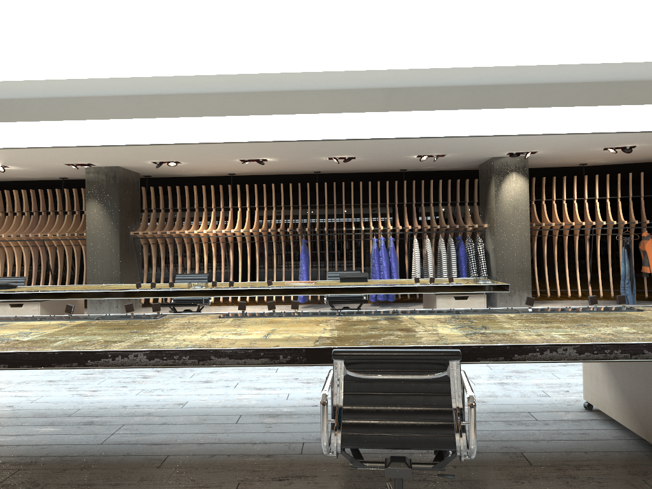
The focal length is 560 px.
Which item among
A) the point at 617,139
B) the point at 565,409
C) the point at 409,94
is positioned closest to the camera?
the point at 565,409

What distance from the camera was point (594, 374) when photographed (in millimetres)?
3990

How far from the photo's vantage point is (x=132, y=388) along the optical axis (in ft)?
16.4

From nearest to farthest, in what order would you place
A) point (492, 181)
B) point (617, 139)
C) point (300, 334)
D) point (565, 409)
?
point (300, 334), point (565, 409), point (617, 139), point (492, 181)

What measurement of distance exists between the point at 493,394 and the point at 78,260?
32.7 feet

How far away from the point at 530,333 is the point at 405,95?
3147 millimetres

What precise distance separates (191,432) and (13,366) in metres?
1.38

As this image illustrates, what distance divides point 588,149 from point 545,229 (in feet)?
5.97

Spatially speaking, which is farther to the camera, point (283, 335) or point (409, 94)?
point (409, 94)

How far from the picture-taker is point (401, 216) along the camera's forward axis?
59.5 ft

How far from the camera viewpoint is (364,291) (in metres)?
6.79

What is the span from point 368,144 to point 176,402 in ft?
17.8

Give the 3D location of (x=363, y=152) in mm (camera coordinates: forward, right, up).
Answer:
(9566, 631, 1395)

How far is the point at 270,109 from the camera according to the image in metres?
5.58

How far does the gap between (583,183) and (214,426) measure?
52.8 ft

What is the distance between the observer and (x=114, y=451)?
3.47m

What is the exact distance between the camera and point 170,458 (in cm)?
334

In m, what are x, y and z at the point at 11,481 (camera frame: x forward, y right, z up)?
(3.06, -1.71, -1.34)

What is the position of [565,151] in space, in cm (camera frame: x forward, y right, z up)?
(994, 421, 146)

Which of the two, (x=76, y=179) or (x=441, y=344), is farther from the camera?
(x=76, y=179)

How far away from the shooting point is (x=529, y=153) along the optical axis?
10030 millimetres

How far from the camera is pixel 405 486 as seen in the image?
2.89 metres

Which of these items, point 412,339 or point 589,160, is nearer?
point 412,339
